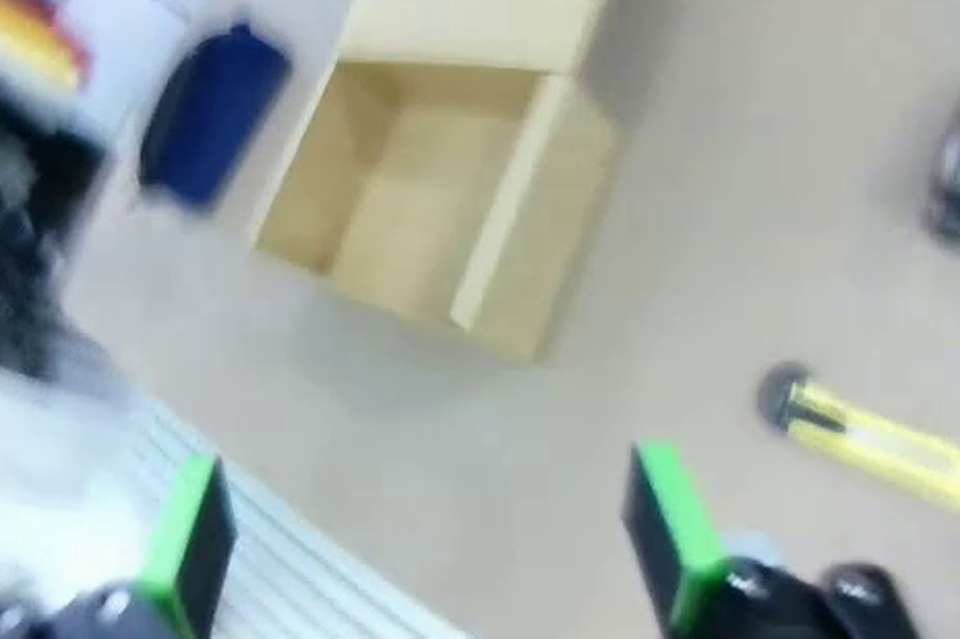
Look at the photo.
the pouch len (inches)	8.0
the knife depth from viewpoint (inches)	13.8
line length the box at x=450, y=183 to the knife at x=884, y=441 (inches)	15.1
